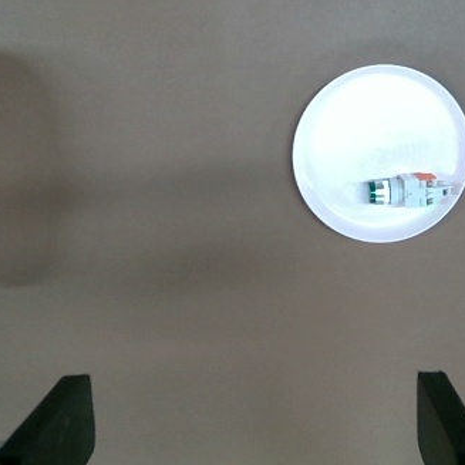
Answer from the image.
The camera sees the white plate at 381,123 at a depth of 57.6 centimetres.
To center on the white plate at 381,123, the arm must translate right.
In the tool frame, the up-or-down offset from the tool line to the white plate at 381,123 is 7.4 centimetres up.
